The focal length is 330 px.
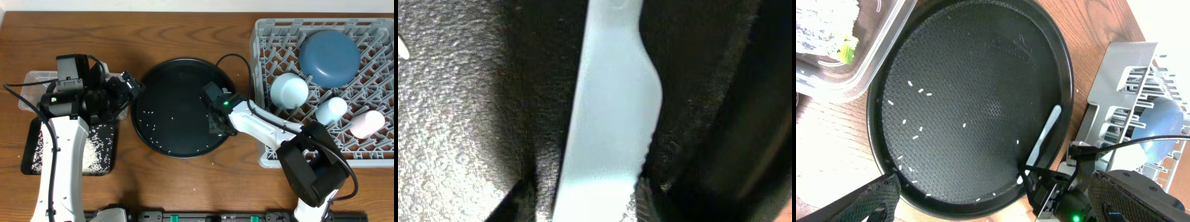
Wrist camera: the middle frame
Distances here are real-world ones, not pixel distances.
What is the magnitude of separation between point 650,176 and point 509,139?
41 mm

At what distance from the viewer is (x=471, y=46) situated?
0.08 meters

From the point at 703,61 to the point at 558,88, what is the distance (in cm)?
3.8

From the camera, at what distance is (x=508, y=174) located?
0.10 metres

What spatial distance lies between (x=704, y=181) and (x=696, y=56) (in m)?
0.04

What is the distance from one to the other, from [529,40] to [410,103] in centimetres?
3.6

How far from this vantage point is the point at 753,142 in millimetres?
95

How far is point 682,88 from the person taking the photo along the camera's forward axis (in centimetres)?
8.9

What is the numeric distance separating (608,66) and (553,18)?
0.060 ft

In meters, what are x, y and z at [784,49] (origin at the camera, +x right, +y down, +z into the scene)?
(0.049, -0.016, 0.087)

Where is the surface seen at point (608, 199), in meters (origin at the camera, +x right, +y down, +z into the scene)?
(0.004, 0.025, 0.099)

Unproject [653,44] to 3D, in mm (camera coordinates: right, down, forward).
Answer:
(15, -17, 84)

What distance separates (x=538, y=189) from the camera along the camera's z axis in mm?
97

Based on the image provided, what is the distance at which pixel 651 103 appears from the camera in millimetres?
89

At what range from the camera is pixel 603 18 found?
80mm

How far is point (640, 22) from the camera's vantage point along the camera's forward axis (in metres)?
0.08

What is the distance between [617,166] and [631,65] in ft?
0.10

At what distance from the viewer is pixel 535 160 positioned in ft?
0.31
